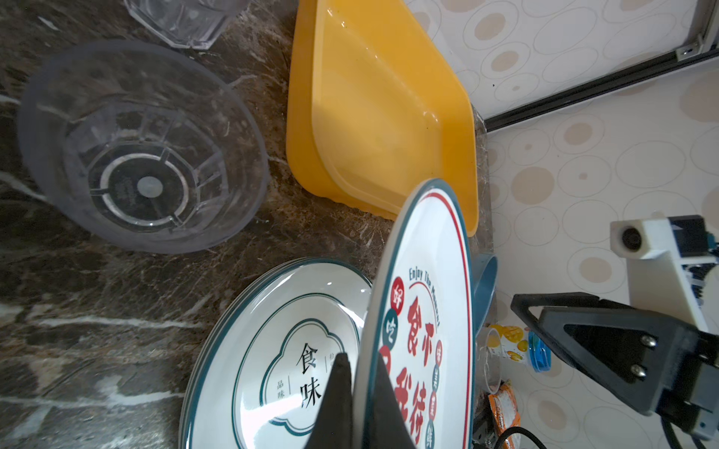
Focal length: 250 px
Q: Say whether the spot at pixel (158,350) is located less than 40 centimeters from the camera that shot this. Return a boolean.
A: true
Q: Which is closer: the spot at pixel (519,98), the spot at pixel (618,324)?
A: That's the spot at pixel (618,324).
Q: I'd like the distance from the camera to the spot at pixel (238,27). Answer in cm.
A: The depth is 22.8 centimeters.
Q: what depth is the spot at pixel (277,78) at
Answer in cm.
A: I'd say 25.2 centimeters.
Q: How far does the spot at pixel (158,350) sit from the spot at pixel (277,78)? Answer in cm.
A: approx 23.7 centimeters
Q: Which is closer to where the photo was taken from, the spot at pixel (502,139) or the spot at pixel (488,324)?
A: The spot at pixel (488,324) is closer.
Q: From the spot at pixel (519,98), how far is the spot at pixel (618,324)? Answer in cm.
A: My estimate is 72.5 centimeters.
